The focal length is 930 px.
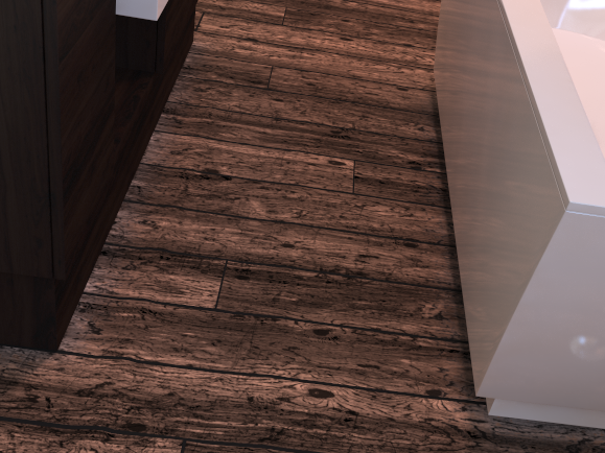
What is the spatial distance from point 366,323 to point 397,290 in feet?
0.54

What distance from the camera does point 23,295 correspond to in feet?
6.00

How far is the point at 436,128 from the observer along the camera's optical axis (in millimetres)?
3080

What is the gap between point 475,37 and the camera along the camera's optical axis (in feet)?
7.72

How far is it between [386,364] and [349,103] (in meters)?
1.35

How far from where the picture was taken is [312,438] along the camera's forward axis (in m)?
1.80

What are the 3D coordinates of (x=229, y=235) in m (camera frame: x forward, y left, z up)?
(2.37, 0.18, -0.02)

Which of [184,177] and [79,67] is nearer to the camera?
[79,67]

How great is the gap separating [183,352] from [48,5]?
2.60 feet

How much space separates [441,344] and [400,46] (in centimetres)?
187

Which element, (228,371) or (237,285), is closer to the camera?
(228,371)

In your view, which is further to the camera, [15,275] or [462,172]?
[462,172]

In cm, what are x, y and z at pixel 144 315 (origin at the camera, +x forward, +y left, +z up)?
(205, 34, -20)

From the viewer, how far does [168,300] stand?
83.0 inches

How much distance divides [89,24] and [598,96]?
5.30 feet

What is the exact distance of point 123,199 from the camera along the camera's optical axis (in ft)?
8.01

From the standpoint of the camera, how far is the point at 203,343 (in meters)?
1.99

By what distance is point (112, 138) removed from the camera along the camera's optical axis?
204 cm

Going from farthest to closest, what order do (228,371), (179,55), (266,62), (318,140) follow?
1. (266,62)
2. (179,55)
3. (318,140)
4. (228,371)

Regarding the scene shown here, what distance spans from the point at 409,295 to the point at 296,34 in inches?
66.0

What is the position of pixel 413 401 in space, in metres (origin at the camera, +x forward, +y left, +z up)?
(1.92, -0.23, -0.37)

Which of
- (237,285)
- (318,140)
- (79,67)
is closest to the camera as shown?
(79,67)

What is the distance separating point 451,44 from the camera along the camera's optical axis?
2780mm
